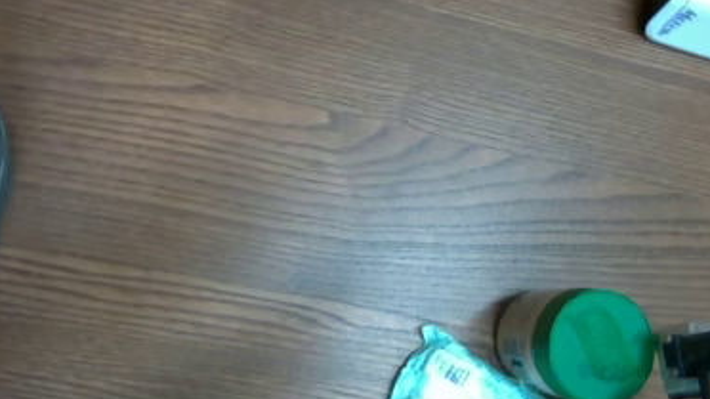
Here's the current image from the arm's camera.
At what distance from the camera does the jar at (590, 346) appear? around 12.8 inches
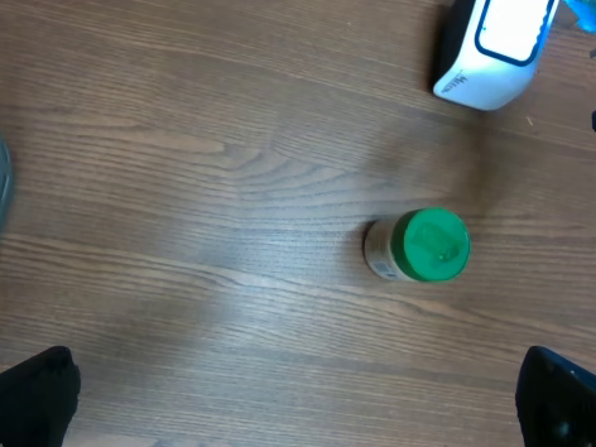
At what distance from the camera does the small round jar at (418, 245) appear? around 14.1 inches
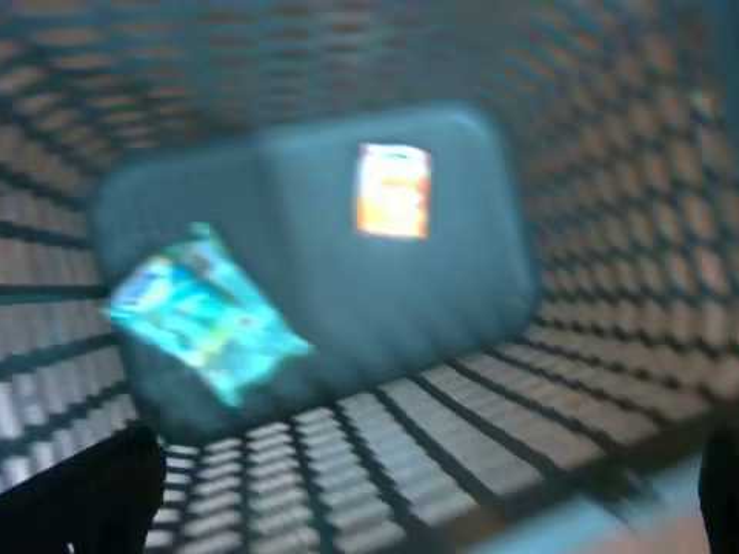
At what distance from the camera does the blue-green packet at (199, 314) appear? around 15.4 inches
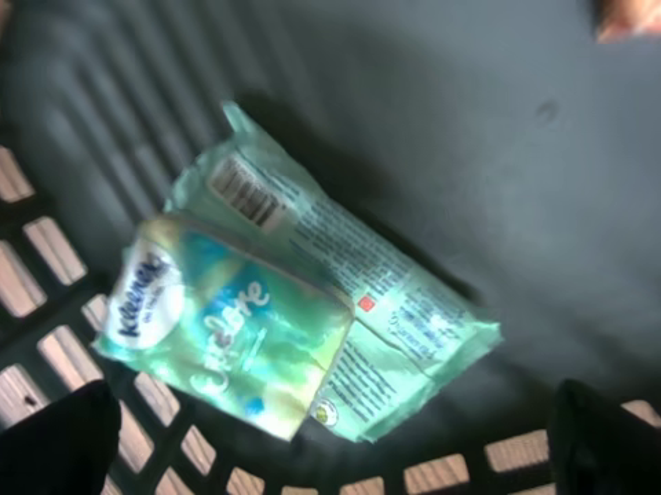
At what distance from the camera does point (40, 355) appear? around 5.6 inches
